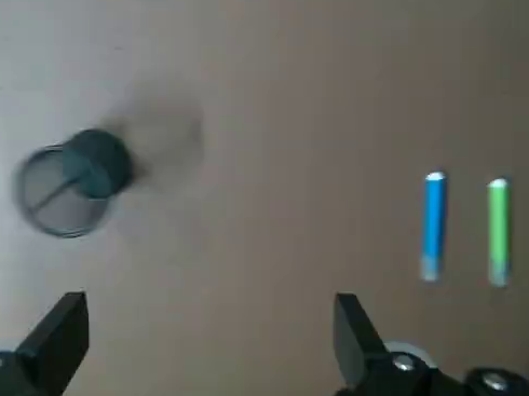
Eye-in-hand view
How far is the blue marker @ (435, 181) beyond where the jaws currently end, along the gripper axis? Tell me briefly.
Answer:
0.322 m along the approach axis.
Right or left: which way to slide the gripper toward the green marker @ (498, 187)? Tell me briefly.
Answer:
Pretty sure it's right.
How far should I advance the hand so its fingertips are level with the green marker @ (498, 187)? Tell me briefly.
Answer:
About 0.323 m, forward only.
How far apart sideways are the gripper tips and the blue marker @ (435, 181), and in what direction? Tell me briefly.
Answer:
0.235 m right, approximately.
